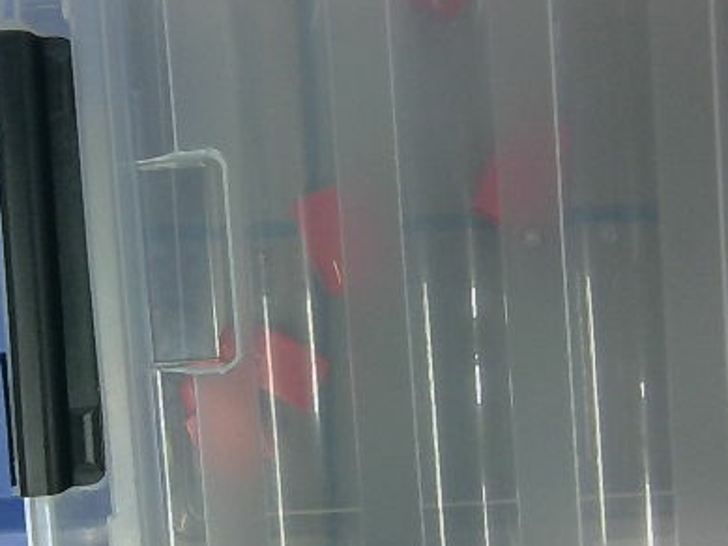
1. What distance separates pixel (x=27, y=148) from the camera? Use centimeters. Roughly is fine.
About 32 centimetres
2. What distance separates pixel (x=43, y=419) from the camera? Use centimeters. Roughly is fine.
About 32 centimetres
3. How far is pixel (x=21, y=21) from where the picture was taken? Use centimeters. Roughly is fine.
About 32 centimetres
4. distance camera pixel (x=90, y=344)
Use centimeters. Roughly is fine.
About 33 centimetres
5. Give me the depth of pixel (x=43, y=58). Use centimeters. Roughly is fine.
About 32 centimetres
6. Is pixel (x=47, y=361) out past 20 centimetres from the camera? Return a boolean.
True
